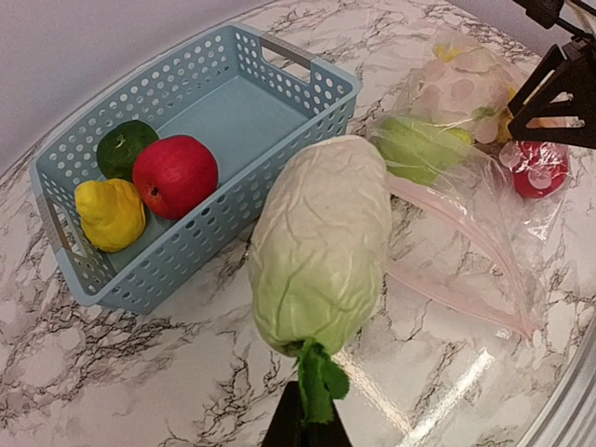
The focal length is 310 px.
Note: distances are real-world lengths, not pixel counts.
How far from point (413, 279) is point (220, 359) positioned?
180mm

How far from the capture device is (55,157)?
0.878 ft

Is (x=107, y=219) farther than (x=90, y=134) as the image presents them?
No

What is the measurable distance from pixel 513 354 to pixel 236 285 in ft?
0.861

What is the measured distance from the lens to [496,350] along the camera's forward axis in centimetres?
23.1

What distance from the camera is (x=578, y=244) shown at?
0.268 m

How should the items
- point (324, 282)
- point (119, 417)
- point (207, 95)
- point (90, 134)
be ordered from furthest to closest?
point (207, 95) → point (90, 134) → point (119, 417) → point (324, 282)

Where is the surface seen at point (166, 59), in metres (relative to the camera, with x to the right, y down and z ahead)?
(-0.157, -0.195, 0.300)

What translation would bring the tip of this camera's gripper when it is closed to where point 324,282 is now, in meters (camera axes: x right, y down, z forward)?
(0.005, -0.038, -0.001)

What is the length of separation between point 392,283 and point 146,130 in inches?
11.34

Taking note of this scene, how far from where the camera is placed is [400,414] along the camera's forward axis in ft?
0.708

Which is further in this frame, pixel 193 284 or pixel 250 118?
pixel 250 118

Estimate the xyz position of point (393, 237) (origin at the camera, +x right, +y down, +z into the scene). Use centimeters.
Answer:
(8.3, 0.6, 28.4)

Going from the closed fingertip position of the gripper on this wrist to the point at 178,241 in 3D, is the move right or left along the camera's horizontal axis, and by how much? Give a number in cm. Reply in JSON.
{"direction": "left", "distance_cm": 9.2}

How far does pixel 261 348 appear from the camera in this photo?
246 mm

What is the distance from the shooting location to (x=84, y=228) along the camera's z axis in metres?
0.245

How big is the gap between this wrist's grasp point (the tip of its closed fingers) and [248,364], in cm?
16.5

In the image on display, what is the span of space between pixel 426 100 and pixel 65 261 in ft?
1.186

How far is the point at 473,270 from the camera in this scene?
265mm

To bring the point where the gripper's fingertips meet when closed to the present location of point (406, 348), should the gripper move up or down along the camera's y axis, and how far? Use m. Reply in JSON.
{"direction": "down", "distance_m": 0.045}

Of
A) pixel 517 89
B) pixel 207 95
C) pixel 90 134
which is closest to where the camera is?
pixel 517 89

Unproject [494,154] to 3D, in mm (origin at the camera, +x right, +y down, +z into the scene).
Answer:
(183, -72, 257)

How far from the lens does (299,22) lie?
0.460 m

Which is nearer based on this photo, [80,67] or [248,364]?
[248,364]

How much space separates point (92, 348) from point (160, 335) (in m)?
0.081

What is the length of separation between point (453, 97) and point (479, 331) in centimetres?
21.9

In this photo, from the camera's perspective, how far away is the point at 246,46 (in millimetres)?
329
